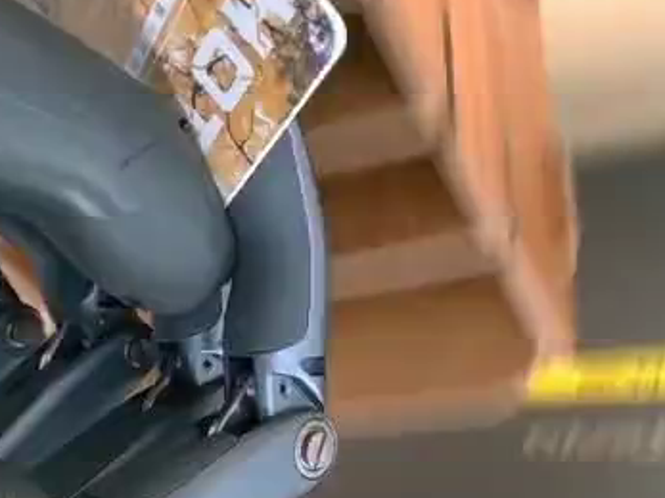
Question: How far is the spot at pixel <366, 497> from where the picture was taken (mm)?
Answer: roughly 262 millimeters

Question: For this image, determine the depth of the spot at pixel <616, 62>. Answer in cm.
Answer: roughly 27.3 centimeters

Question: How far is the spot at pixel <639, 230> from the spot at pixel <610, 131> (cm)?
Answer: roughly 3.8 centimeters

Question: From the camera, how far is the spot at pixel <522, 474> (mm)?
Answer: roughly 252 millimeters

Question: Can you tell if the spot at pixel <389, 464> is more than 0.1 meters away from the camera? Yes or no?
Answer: yes

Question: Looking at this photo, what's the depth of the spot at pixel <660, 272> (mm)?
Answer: roughly 286 millimeters

